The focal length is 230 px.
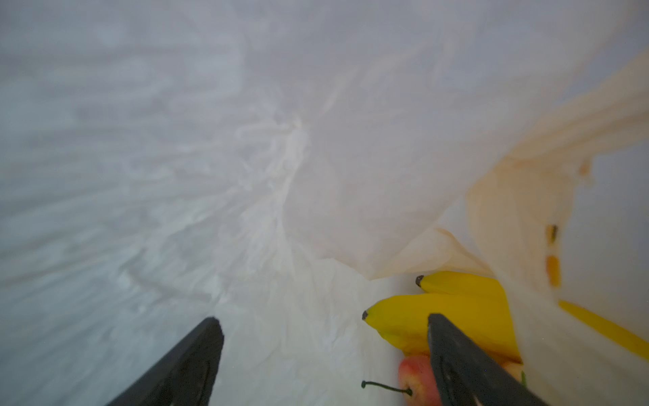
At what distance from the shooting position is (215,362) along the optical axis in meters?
0.094

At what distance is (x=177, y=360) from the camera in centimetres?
7.0

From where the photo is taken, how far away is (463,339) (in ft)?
0.249

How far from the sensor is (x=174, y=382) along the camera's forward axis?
69 millimetres

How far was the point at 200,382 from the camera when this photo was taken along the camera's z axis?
83 mm

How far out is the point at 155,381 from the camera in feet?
0.207

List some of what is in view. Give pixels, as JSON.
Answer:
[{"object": "red stemmed fruit", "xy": [416, 376]}]
